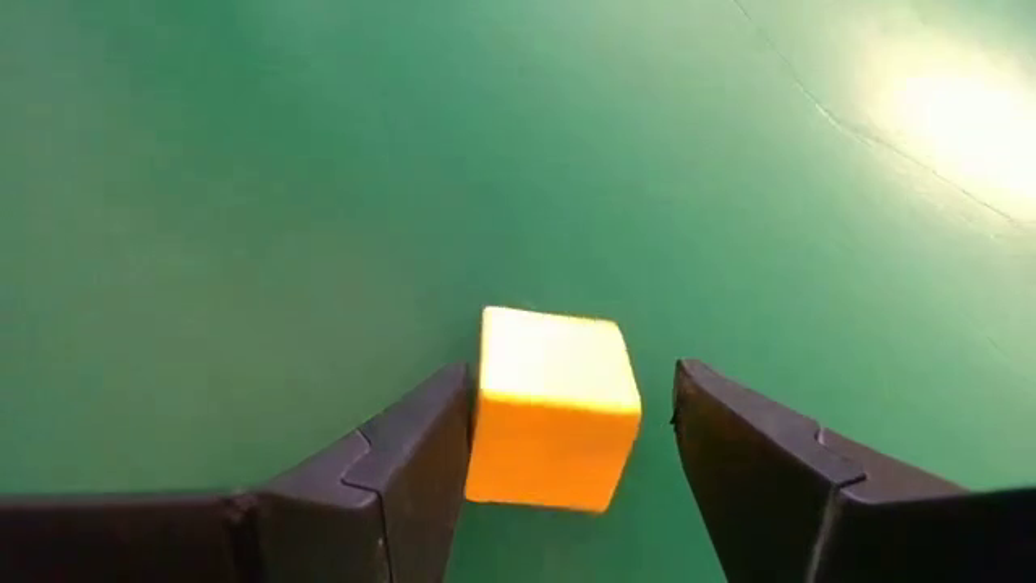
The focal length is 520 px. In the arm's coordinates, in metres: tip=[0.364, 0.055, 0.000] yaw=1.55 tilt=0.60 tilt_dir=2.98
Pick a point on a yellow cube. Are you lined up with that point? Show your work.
Yellow cube: pixel (551, 405)
Going straight down, the gripper lands at: (577, 381)
Gap right in the picture ≈ -0.008 m
Gap up in the picture ≈ -0.005 m
Picture right, in the arm's axes = (cos(yaw), sin(yaw)) = (cos(1.55), sin(1.55)) = (0.021, 1.000)
Picture up, in the arm's axes = (-sin(yaw), cos(yaw)) = (-1.000, 0.021)
Move = gap right × picture right + gap up × picture up = -0.008 × (0.021, 1.000) + (-0.005) × (-1.000, 0.021) = (0.005, -0.008) m
Target = tip + move = (0.364, 0.055) + (0.005, -0.008) = (0.369, 0.047) m
Length of the move = √(0.005² + (-0.008)²) = 0.009 m
Lined up (within 0.02 m)? 0.009 < 0.02, so yes
